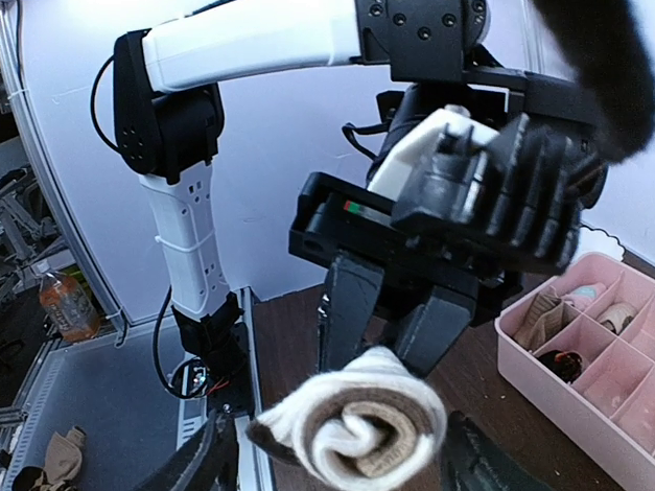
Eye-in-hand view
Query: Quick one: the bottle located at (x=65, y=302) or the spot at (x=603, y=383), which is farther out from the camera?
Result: The bottle located at (x=65, y=302).
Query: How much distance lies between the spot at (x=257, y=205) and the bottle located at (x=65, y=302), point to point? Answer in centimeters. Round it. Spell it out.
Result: Forty-seven centimetres.
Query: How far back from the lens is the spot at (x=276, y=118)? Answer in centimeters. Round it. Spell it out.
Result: Fifty-nine centimetres.
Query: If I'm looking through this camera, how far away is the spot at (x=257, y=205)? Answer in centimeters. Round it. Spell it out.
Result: Sixty-five centimetres.
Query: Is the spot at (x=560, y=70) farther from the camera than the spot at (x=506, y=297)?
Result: Yes.
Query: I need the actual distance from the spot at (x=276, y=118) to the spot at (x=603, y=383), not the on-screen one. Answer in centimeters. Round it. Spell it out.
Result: Sixty-four centimetres.
